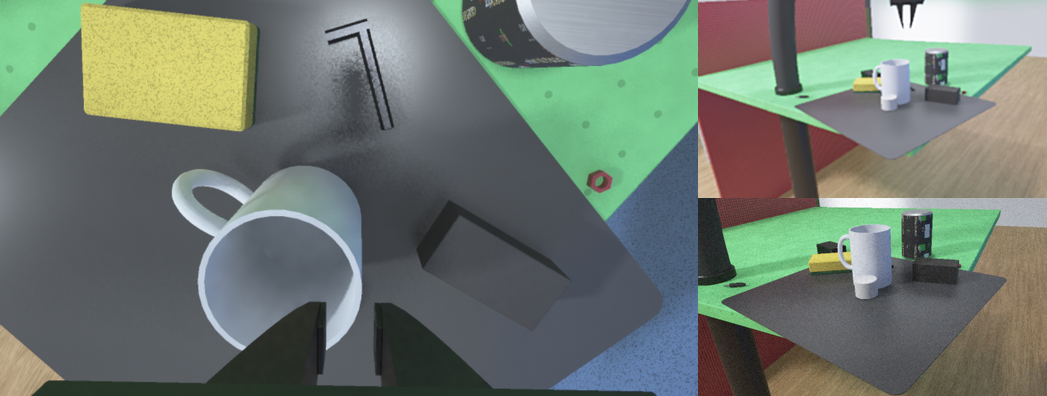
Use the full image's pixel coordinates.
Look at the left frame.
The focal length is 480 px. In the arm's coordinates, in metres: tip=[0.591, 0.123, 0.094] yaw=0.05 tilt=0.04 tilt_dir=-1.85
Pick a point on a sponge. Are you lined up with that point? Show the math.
Sponge: at (169, 67)
Going straight down, the gripper lands at: (356, 181)
Gap right in the image ≈ -0.110 m
Gap up in the image ≈ 0.073 m
Image right, in the arm's axes = (cos(yaw), sin(yaw)) = (cos(0.05), sin(0.05)) = (0.999, 0.050)
Image up, in the arm's axes = (-sin(yaw), cos(yaw)) = (-0.050, 0.999)
Move = gap right × image right + gap up × image up = -0.110 × (0.999, 0.050) + 0.073 × (-0.050, 0.999) = (-0.114, 0.067) m
Target = tip + move = (0.591, 0.123) + (-0.114, 0.067) = (0.477, 0.190) m
Length of the move = √((-0.114)² + 0.067²) = 0.132 m
Lined up (within 0.02 m)? 0.132 ≥ 0.02, so no
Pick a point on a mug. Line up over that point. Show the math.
Mug: at (278, 251)
Going straight down, the gripper lands at: (356, 181)
Gap right in the image ≈ -0.054 m
Gap up in the image ≈ -0.049 m
Image right, in the arm's axes = (cos(yaw), sin(yaw)) = (cos(0.05), sin(0.05)) = (0.999, 0.050)
Image up, in the arm's axes = (-sin(yaw), cos(yaw)) = (-0.050, 0.999)
Move = gap right × image right + gap up × image up = -0.054 × (0.999, 0.050) + (-0.049) × (-0.050, 0.999) = (-0.051, -0.052) m
Target = tip + move = (0.591, 0.123) + (-0.051, -0.052) = (0.540, 0.071) m
Length of the move = √((-0.051)² + (-0.052)²) = 0.073 m
Lined up to begin with (within 0.02 m)? 0.073 ≥ 0.02, so no
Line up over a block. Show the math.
Block: at (491, 265)
Going straight down, the gripper lands at: (356, 181)
Gap right in the image ≈ 0.086 m
Gap up in the image ≈ -0.044 m
Image right, in the arm's axes = (cos(yaw), sin(yaw)) = (cos(0.05), sin(0.05)) = (0.999, 0.050)
Image up, in the arm's axes = (-sin(yaw), cos(yaw)) = (-0.050, 0.999)
Move = gap right × image right + gap up × image up = 0.086 × (0.999, 0.050) + (-0.044) × (-0.050, 0.999) = (0.088, -0.040) m
Target = tip + move = (0.591, 0.123) + (0.088, -0.040) = (0.679, 0.083) m
Length of the move = √(0.088² + (-0.040)²) = 0.097 m
Lined up to begin with (within 0.02 m)? 0.097 ≥ 0.02, so no
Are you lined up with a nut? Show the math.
Nut: at (603, 185)
Going straight down, the gripper lands at: (356, 181)
Gap right in the image ≈ 0.164 m
Gap up in the image ≈ 0.001 m
Image right, in the arm's axes = (cos(yaw), sin(yaw)) = (cos(0.05), sin(0.05)) = (0.999, 0.050)
Image up, in the arm's axes = (-sin(yaw), cos(yaw)) = (-0.050, 0.999)
Move = gap right × image right + gap up × image up = 0.164 × (0.999, 0.050) + 0.001 × (-0.050, 0.999) = (0.164, 0.009) m
Target = tip + move = (0.591, 0.123) + (0.164, 0.009) = (0.755, 0.132) m
Length of the move = √(0.164² + 0.009²) = 0.164 m
Lined up (within 0.02 m)? 0.164 ≥ 0.02, so no
